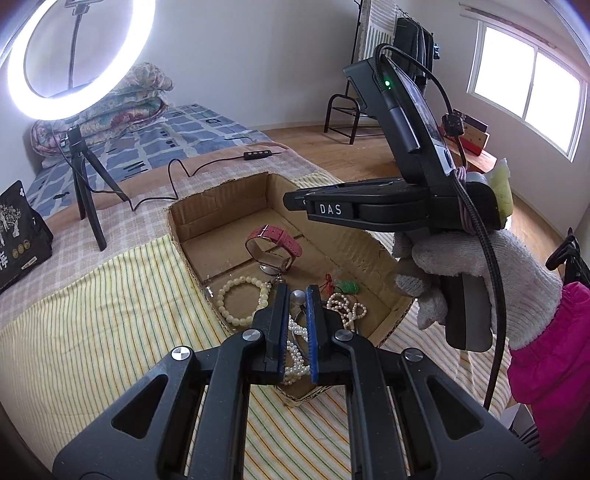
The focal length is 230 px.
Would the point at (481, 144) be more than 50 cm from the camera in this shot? yep
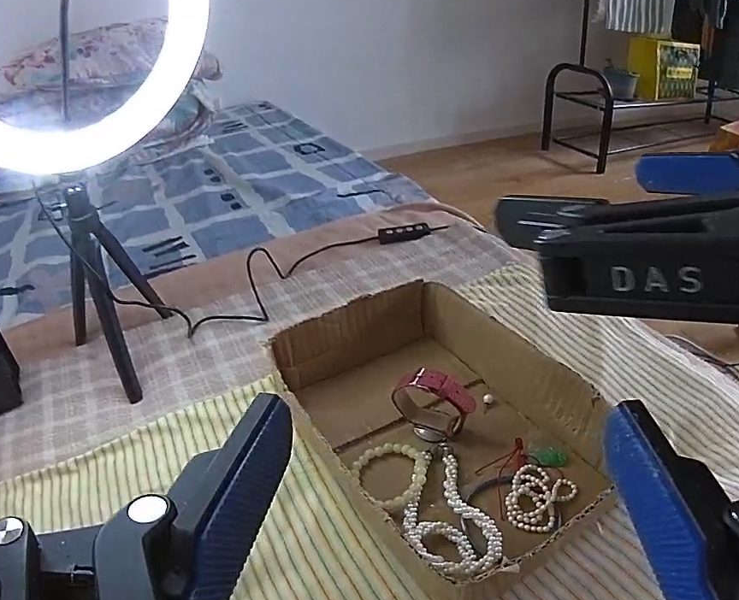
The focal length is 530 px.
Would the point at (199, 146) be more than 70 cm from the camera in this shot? yep
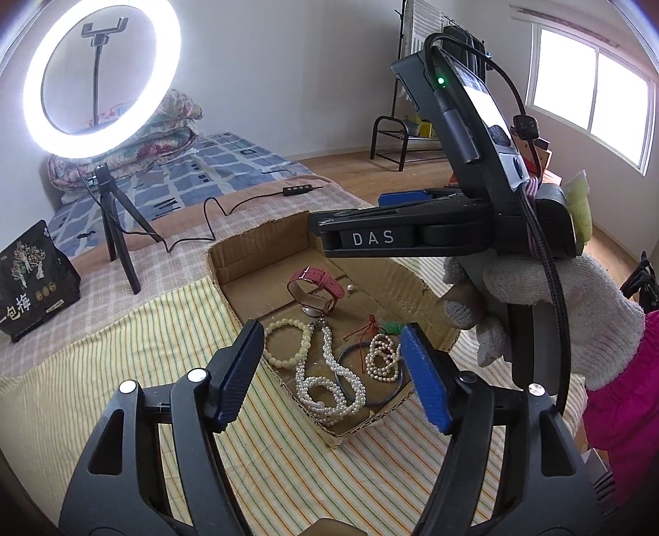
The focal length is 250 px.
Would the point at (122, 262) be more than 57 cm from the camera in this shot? nope
